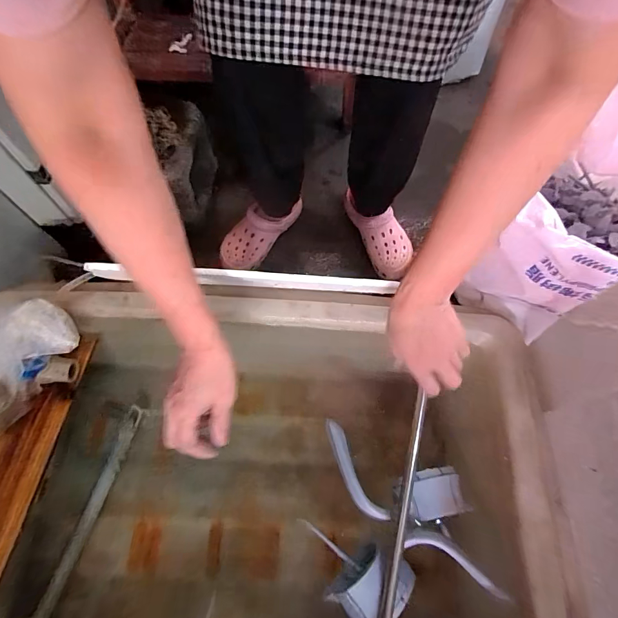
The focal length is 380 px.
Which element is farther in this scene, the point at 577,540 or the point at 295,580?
the point at 295,580

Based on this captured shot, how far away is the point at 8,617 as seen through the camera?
1.730ft

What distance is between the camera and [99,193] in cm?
32.1

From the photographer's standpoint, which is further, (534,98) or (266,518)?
(266,518)

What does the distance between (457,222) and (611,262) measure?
199mm

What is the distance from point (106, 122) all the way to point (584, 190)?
70.6 centimetres

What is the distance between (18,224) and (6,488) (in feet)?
1.433

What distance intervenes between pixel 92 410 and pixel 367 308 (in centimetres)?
49.9

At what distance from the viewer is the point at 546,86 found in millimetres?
270

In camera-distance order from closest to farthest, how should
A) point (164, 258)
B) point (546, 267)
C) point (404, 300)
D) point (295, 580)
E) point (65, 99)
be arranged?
point (65, 99) < point (164, 258) < point (404, 300) < point (546, 267) < point (295, 580)

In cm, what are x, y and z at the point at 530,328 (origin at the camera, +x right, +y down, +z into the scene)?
(34.9, 3.0, 60.0)

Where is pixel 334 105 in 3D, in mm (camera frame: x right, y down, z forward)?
(67, -531, 996)

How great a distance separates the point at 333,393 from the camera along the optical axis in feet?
2.372

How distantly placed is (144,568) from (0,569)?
189mm

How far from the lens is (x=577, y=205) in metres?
0.640

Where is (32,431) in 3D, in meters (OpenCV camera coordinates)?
(-0.386, 0.171, 0.533)

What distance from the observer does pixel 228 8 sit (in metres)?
0.420

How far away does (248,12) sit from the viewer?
1.389ft

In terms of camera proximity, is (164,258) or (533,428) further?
(533,428)

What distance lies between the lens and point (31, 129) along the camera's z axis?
0.930 ft

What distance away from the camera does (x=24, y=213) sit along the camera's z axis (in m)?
0.678

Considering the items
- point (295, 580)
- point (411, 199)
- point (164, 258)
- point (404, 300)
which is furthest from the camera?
point (411, 199)

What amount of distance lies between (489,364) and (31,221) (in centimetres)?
81.5
